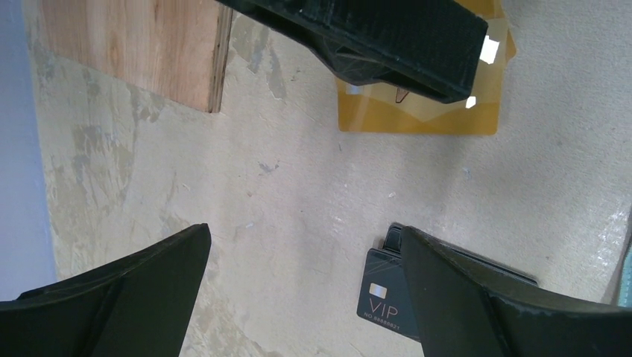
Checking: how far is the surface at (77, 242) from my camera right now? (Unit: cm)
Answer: ~40.7 centimeters
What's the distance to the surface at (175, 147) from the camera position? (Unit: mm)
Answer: ~279 millimeters
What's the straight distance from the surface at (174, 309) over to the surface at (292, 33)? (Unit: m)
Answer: ~0.102 meters
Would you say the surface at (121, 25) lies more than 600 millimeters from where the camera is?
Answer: no
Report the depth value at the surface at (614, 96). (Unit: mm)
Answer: ~141 millimeters
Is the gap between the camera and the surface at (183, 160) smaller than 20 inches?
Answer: yes
